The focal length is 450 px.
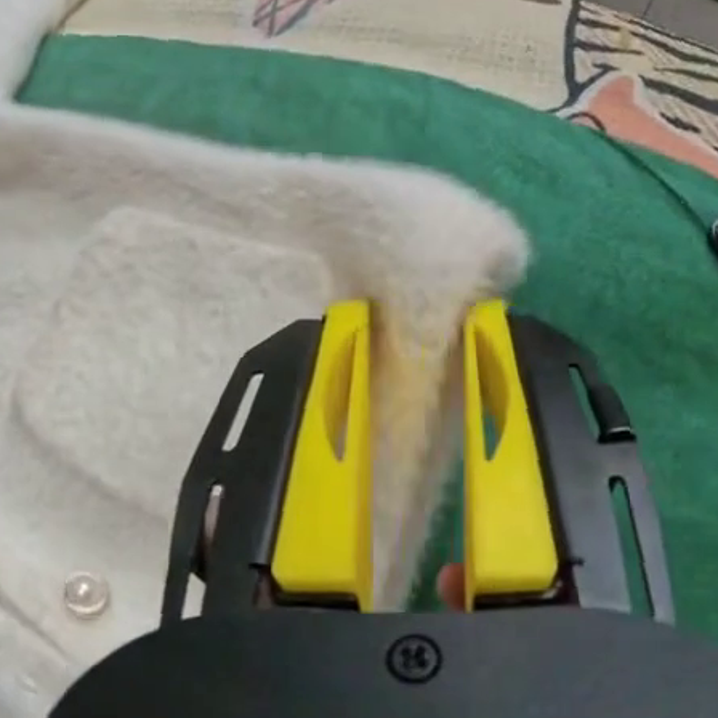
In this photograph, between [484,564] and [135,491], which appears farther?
[135,491]

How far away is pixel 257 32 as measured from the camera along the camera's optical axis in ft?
1.177

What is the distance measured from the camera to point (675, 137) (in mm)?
306

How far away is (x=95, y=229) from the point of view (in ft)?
0.842

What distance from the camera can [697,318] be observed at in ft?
0.803

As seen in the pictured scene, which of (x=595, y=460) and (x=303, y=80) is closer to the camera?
(x=595, y=460)

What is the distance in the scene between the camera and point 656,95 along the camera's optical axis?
0.320 meters

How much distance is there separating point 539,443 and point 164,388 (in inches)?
8.16

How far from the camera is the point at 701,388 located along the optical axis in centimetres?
23.7

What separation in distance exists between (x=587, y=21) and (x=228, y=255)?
17.52 inches

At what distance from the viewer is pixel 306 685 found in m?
0.047

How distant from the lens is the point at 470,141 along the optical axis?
0.284m

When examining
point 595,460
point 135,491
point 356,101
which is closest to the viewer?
point 595,460

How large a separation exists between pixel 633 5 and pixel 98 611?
126.1cm

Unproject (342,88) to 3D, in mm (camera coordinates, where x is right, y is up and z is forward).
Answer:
(-18, 205, 306)

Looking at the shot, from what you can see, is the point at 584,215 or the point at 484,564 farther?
the point at 584,215

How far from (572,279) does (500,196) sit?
0.072 meters

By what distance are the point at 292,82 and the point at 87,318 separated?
230 mm

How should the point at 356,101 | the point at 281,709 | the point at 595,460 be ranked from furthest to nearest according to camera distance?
the point at 356,101
the point at 595,460
the point at 281,709

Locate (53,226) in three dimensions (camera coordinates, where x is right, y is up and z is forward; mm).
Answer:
(-209, 83, 261)

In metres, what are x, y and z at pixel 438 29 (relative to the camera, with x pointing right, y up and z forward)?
(0.066, 0.309, 0.348)

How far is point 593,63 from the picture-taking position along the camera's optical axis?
331 mm

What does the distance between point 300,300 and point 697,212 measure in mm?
292
